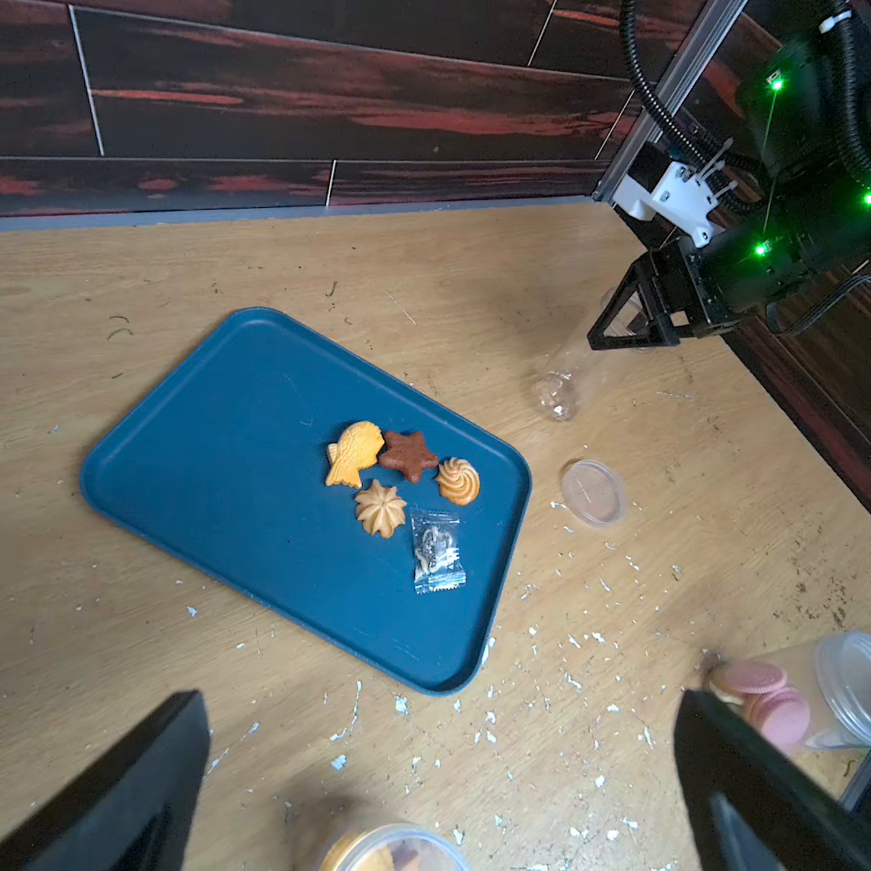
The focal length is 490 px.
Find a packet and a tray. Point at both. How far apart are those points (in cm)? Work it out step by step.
Packet: at (438, 550), depth ~ 38.3 cm
Tray: at (231, 452), depth ~ 38.3 cm
Gap in the image plane ~ 17.8 cm
Depth gap = 38.3 - 38.3 = 0.0 cm
Straight-line distance = sqrt(gap in the image plane**2 + depth gap**2) = sqrt(17.8**2 + 0.0**2) = 17.8 cm
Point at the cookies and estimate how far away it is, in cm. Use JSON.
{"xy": [409, 454], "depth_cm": 41.6}
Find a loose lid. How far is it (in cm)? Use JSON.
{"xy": [594, 492], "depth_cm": 48.8}
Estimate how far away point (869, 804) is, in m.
0.408
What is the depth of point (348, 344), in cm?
48.3
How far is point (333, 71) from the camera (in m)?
0.482
